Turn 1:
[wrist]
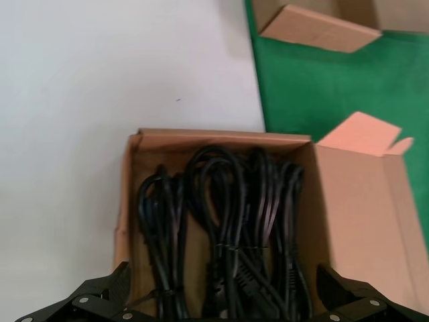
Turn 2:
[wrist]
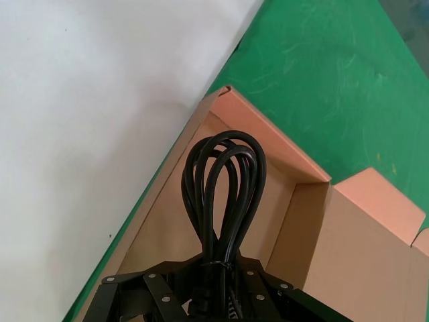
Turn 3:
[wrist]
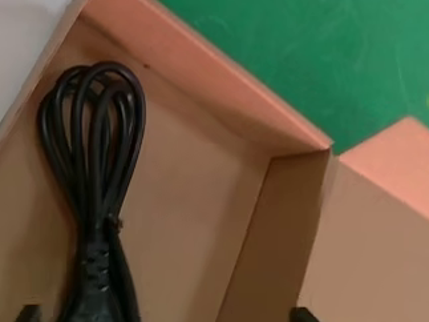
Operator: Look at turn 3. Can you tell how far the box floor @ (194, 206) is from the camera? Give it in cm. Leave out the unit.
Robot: 32.8
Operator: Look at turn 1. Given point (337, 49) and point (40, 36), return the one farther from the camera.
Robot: point (337, 49)
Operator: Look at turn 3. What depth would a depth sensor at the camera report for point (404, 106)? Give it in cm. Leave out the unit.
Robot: 48.7
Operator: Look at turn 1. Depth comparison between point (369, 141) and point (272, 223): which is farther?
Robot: point (369, 141)
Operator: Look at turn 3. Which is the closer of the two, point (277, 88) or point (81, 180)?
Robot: point (81, 180)
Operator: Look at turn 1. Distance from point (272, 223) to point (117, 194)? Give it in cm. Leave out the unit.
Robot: 15.1
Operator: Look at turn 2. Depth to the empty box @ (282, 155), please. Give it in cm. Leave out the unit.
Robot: 30.3
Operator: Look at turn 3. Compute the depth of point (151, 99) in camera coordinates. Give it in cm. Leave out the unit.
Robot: 31.0
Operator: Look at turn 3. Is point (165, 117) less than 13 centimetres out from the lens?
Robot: no
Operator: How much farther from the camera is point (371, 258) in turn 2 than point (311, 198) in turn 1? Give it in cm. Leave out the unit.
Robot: 4.4
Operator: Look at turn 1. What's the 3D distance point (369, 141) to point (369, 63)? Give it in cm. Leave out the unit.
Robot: 18.5
